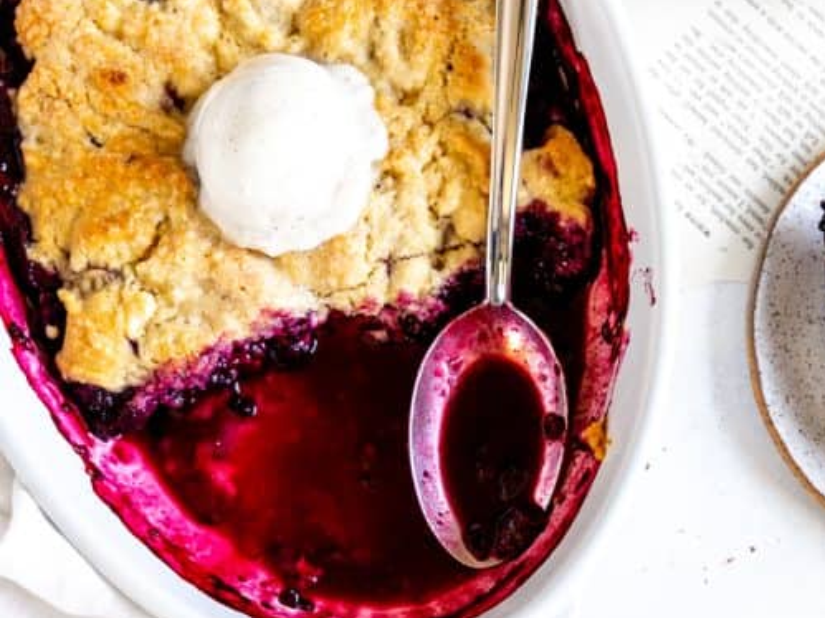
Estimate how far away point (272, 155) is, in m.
0.897
